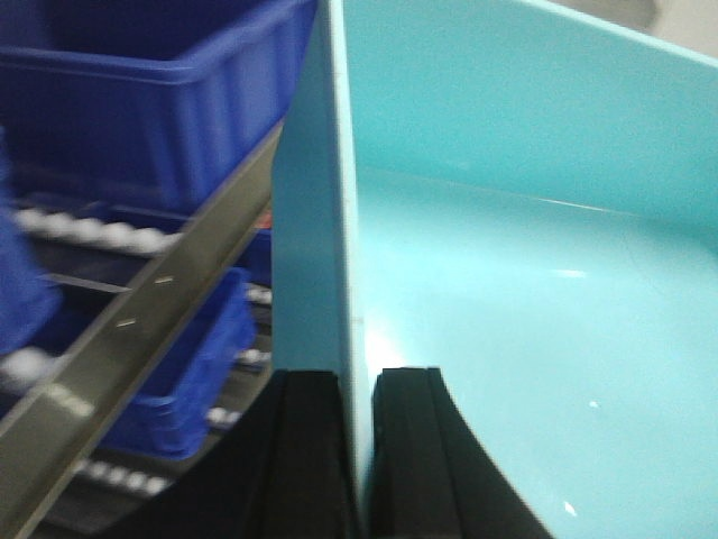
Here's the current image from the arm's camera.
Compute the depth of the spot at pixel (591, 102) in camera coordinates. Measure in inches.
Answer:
Roughly 10.2 in.
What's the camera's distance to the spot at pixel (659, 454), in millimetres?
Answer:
Its depth is about 230 mm.
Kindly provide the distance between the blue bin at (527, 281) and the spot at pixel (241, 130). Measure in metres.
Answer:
It comes to 0.439 m.
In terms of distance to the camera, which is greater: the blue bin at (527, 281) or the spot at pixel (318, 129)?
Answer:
The blue bin at (527, 281), by depth.
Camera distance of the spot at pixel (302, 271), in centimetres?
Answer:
It's 16.8 cm away.
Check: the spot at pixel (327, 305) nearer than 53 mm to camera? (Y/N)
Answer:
N
